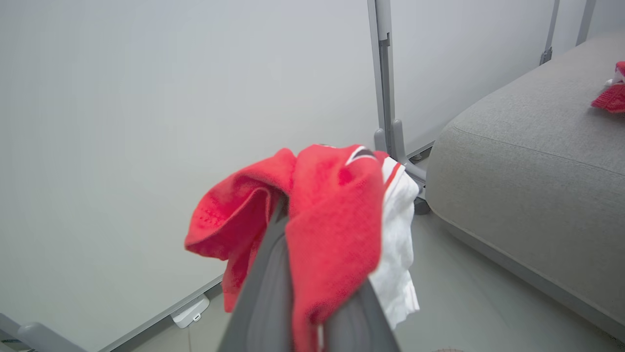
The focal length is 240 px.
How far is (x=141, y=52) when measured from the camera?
1.287 ft

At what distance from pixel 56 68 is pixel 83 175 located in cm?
17.8

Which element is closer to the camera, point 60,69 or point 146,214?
point 60,69

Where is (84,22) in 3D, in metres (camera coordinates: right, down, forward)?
(-0.346, -0.221, 0.342)

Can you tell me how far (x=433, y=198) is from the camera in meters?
0.577

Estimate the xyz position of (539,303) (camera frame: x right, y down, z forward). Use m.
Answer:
(0.470, 0.282, 0.471)

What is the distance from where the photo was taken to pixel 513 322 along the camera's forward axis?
18.19 inches

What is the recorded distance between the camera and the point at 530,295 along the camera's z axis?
489 mm

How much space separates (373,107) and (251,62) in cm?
38.1

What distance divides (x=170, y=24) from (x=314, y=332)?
19.97 inches

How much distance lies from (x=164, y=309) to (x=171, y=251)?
0.175 metres

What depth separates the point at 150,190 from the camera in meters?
0.474

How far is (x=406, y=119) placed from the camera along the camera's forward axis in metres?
0.813

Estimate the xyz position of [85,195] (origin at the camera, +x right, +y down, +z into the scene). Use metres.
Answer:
(-0.413, 0.050, 0.419)

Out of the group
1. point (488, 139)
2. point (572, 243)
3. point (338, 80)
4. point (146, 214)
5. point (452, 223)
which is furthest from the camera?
point (338, 80)

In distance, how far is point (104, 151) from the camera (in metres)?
0.412

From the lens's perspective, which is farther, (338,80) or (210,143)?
(338,80)

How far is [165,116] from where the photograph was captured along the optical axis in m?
0.444

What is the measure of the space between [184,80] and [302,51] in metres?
0.258

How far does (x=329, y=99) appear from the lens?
2.038 feet

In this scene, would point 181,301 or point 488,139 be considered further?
point 181,301

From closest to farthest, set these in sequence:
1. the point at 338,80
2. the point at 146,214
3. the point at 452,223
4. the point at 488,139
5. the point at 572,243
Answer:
the point at 572,243
the point at 488,139
the point at 146,214
the point at 452,223
the point at 338,80

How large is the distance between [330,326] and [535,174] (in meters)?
0.463
